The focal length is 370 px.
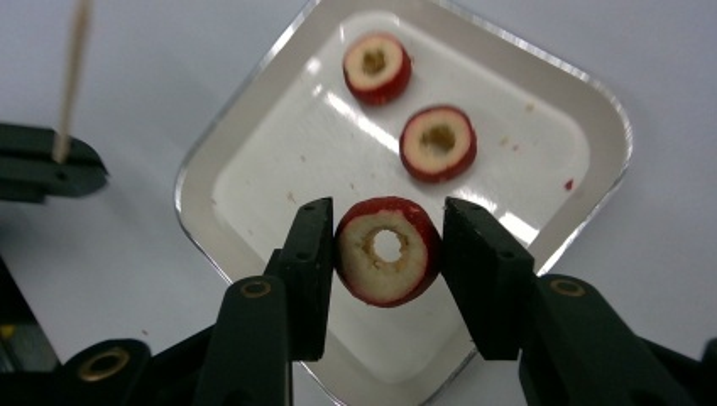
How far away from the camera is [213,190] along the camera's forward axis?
0.187 m

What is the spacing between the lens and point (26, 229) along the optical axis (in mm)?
225

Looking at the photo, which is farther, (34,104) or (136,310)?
(34,104)

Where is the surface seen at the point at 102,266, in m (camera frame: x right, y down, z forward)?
(-0.142, 0.035, 0.202)

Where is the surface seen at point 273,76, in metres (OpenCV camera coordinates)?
(-0.042, -0.062, 0.181)

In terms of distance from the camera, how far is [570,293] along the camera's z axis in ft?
0.201

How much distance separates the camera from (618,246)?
0.134m

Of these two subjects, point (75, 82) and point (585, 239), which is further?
point (75, 82)

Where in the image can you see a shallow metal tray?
(256, 188)

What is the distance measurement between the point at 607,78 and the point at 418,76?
3.00 inches

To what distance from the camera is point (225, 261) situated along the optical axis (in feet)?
0.550

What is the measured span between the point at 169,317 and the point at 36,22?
0.250 meters

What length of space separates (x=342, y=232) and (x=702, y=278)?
0.130 meters

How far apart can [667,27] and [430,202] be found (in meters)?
0.115

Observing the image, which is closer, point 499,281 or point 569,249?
point 499,281

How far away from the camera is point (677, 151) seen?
0.135 m

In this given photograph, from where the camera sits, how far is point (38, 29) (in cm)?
26.5

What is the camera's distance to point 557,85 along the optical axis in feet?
0.459
